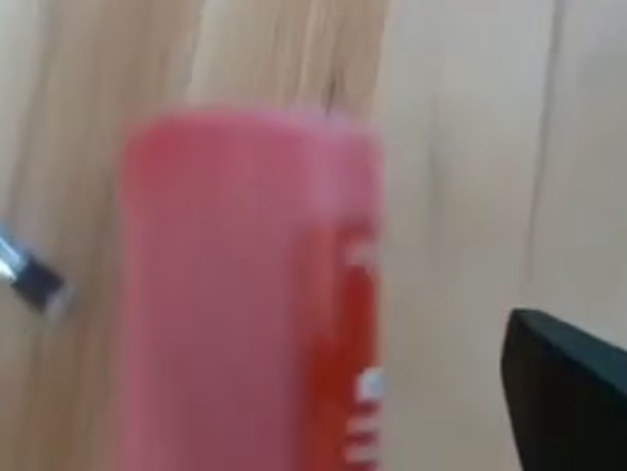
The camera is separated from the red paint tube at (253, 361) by 5 inches.
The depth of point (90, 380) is 6 inches.
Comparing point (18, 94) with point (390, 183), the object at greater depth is point (390, 183).
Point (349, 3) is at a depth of 8 inches.
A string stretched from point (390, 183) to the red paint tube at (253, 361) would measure 3 inches.
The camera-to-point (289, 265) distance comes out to 5 inches.
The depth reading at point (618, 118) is 8 inches.
